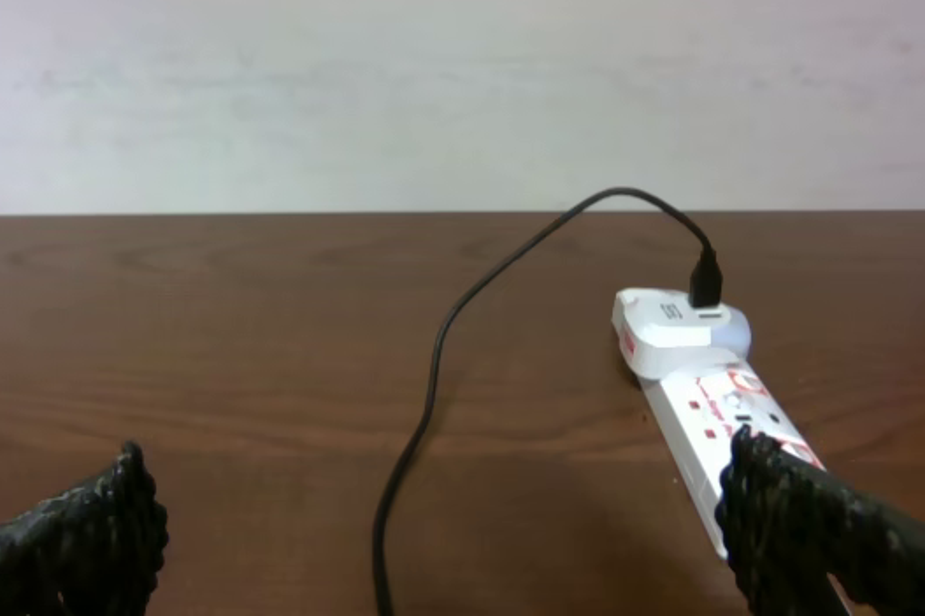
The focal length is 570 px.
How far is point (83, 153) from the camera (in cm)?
59.8
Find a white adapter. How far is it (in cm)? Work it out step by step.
Position in the image: (685, 344)
Opposite edges: (662, 429), (760, 382)
Apparent size = sqrt((760 - 662)^2 + (429 - 382)^2) = 109 px
True size: about 6.2 cm
Distance = focal length * true size / apparent size = 570 * 6.2 / 109 = 32.4 cm
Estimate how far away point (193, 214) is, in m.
0.627
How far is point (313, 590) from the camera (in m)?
0.254
